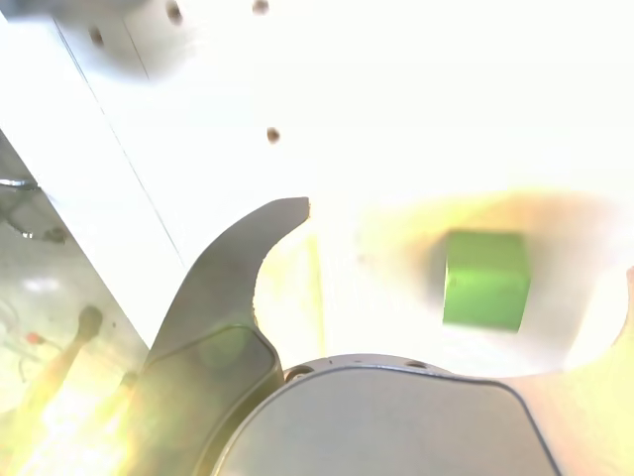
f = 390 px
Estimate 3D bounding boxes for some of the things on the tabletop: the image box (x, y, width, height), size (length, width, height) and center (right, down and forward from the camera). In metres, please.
green cube: [444, 231, 87, 100]; [0.040, 0.034, 0.045]; [0.094, 0.020, 0.218] m

